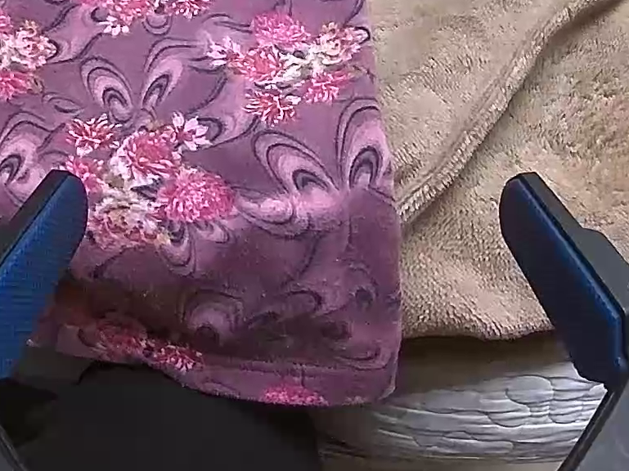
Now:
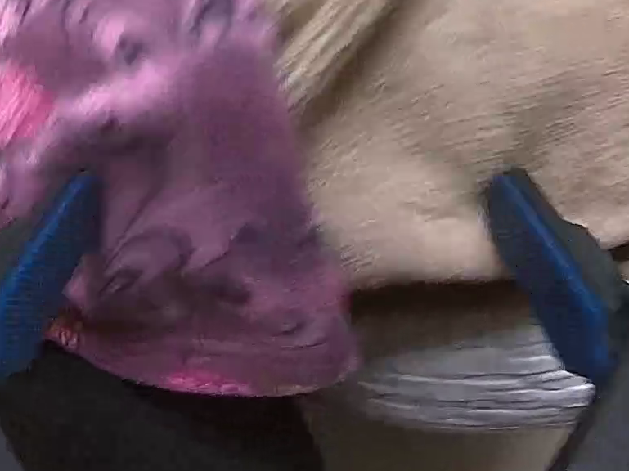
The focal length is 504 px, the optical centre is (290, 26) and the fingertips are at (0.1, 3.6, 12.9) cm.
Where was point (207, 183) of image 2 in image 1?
[342, 264]
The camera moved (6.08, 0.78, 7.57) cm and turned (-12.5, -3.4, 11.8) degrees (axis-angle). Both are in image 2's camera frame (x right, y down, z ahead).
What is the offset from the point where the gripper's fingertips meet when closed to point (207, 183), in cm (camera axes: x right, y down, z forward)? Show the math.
Same point in image 1: (342, 264)
Lens distortion: too large to triangulate
Estimated depth ≈ 10.3 cm
Right of the camera ≈ -1.8 cm
Down from the camera ≈ 3.4 cm
From the fingertips = (right, down, depth) - fingertips = (-1.8, 3.4, 10.3) - (0.1, 3.6, 12.9) = (-1.9, -0.2, -2.6) cm
Would closing now pinch that exact spot? yes
